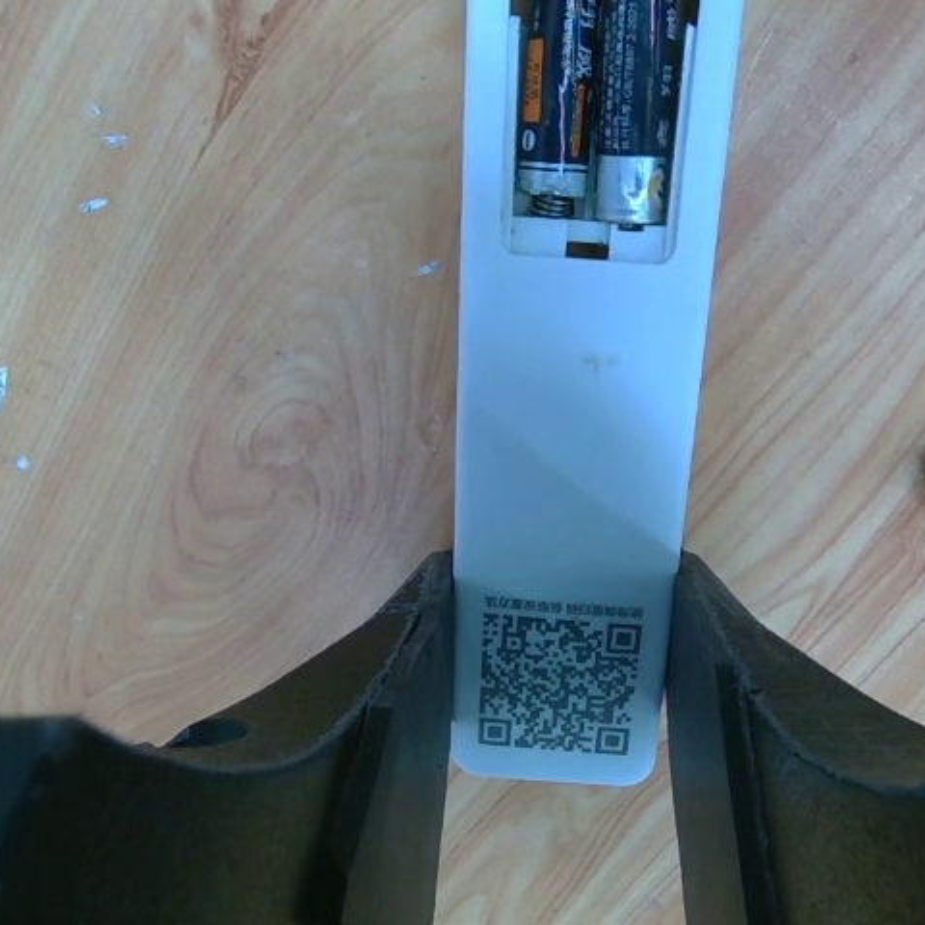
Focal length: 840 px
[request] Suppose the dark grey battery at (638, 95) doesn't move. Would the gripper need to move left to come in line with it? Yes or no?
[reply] No
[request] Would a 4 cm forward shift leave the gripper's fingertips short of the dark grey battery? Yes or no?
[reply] No
